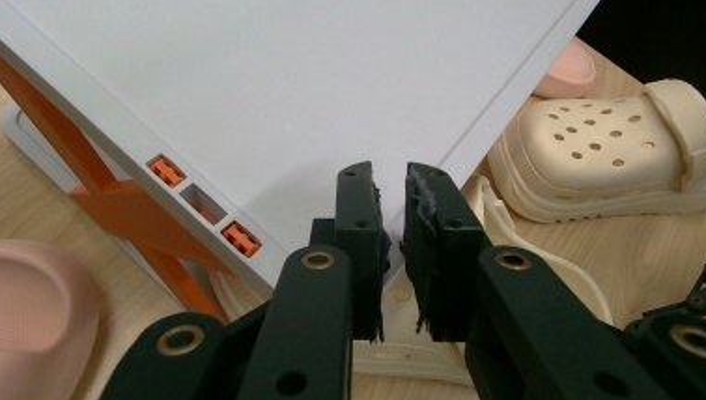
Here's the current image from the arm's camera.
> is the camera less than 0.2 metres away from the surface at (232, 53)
yes
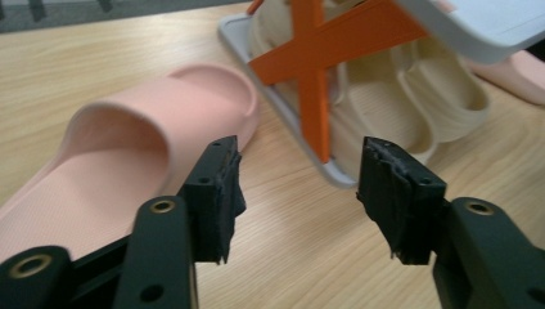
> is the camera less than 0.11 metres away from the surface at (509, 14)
no
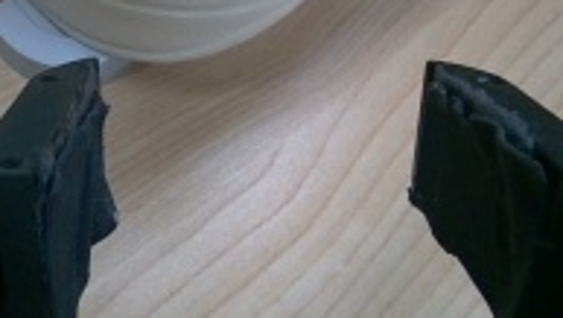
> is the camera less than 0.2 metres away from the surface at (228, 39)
yes
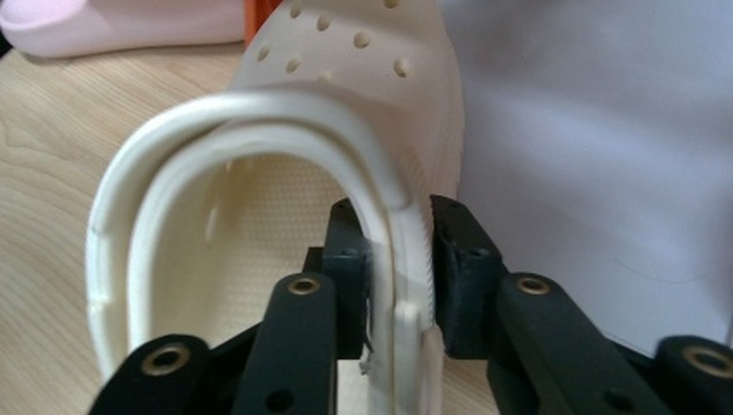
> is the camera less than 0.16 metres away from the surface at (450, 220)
yes
